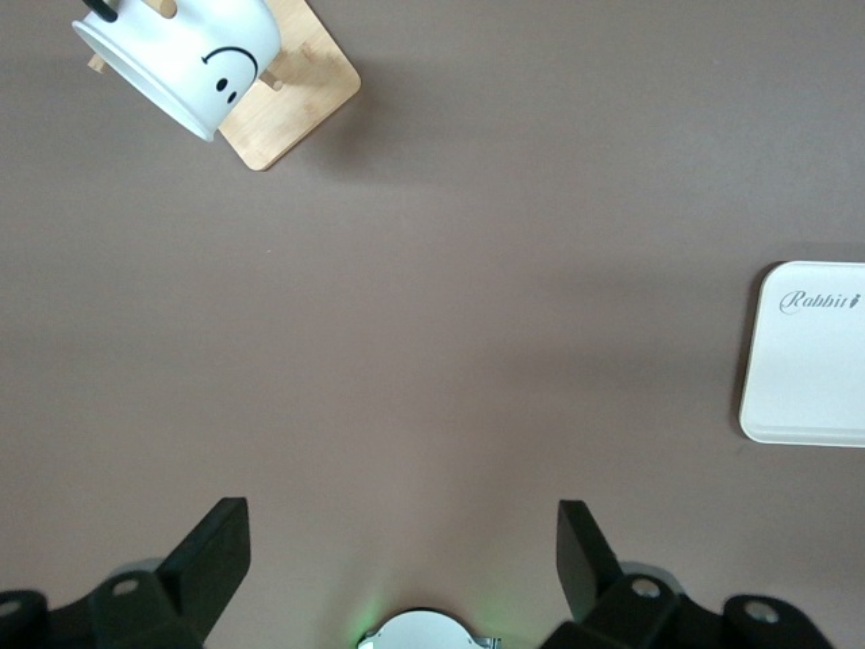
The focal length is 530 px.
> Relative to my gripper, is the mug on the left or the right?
left
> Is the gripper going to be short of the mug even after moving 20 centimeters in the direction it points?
no
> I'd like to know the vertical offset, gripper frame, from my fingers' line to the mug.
20.8 centimeters up
